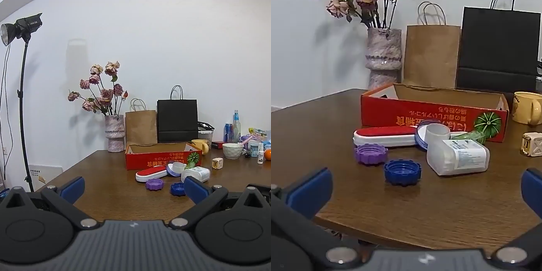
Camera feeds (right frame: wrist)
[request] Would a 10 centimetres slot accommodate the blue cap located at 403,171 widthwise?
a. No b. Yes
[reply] b. Yes
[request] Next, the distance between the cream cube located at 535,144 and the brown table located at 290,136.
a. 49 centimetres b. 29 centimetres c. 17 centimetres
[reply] a. 49 centimetres
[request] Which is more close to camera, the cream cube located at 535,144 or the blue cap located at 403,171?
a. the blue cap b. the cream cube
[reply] a. the blue cap
